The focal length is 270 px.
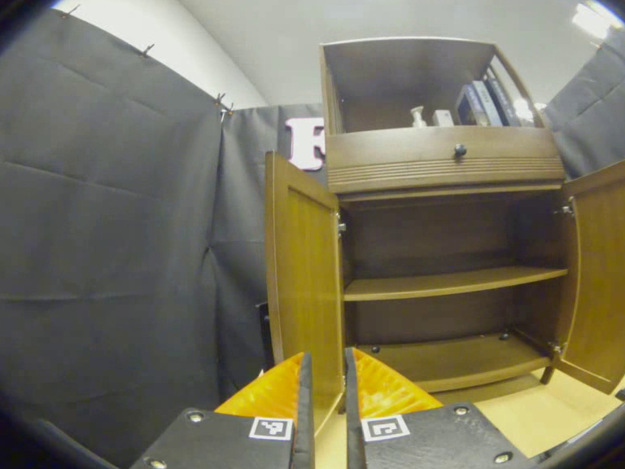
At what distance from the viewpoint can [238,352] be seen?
1.155m

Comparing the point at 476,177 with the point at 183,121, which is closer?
the point at 476,177

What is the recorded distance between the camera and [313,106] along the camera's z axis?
4.933 feet

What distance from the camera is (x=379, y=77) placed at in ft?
2.831

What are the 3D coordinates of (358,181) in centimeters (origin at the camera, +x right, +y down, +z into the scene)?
(10.2, -13.3, 56.3)

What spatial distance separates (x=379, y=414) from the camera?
7.4cm

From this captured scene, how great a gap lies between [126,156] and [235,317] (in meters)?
0.965

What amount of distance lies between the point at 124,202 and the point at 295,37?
2.370 metres

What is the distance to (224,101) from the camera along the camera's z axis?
65.30 inches

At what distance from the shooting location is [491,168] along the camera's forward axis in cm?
47.2

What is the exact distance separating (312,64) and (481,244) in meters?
2.622

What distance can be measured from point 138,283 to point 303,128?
125.8cm

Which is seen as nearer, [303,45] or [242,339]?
[242,339]

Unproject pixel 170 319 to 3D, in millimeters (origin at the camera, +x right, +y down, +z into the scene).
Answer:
(-574, 393, 889)

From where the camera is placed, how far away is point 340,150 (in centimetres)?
58.7

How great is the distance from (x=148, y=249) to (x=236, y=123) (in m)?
1.103

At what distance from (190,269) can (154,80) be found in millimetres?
1120

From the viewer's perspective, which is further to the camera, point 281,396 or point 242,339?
point 242,339

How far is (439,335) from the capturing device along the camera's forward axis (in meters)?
0.747

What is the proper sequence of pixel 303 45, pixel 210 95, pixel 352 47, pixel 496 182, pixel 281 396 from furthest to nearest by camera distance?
1. pixel 303 45
2. pixel 210 95
3. pixel 352 47
4. pixel 496 182
5. pixel 281 396

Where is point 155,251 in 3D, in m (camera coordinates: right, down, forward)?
(-0.630, 0.081, 0.906)

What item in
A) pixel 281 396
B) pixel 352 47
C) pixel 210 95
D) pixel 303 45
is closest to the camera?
pixel 281 396

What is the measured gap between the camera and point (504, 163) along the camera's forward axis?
0.461 metres
